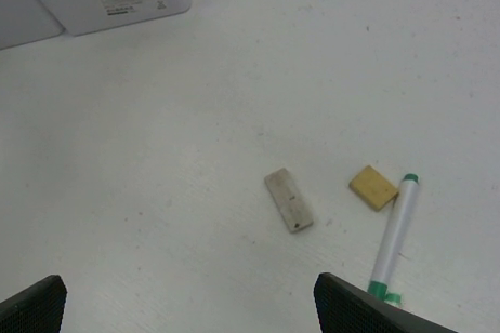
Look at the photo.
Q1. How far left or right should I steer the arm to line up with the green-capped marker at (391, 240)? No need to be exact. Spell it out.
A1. right by one hundred fifty-eight millimetres

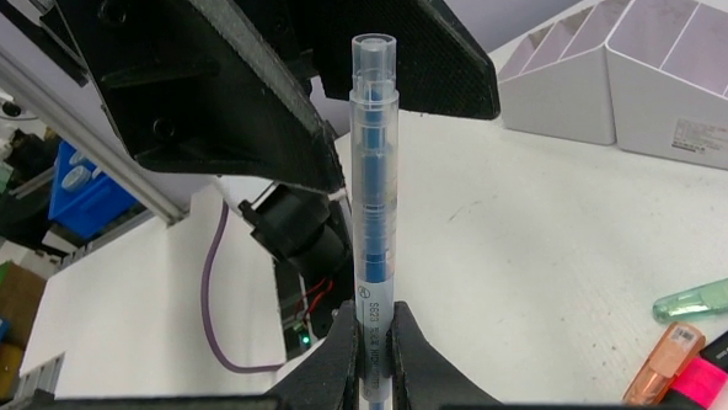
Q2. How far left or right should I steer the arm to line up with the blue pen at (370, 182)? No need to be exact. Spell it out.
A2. left by one millimetre

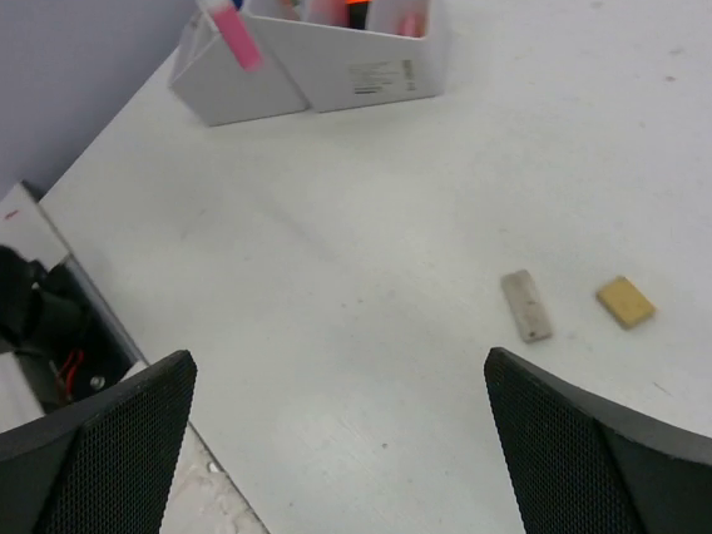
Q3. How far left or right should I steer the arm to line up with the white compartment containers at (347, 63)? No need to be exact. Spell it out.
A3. right by four millimetres

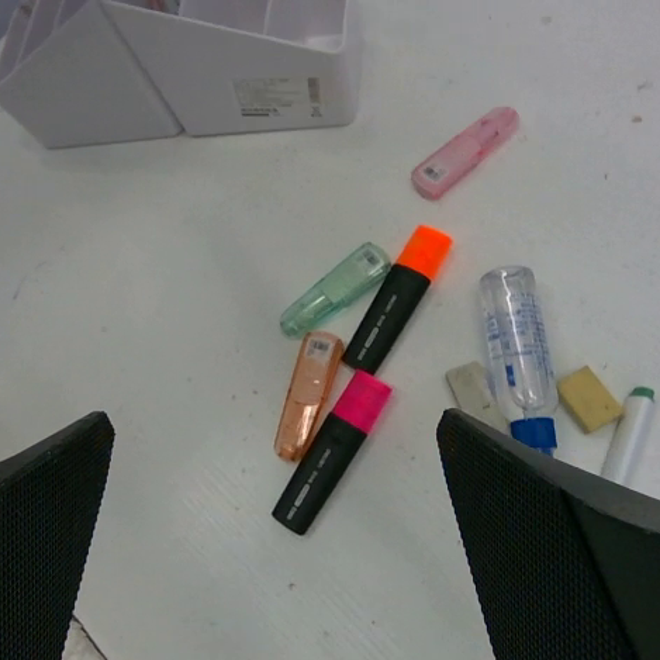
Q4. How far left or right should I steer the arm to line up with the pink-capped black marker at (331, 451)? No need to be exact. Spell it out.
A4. right by thirty-two millimetres

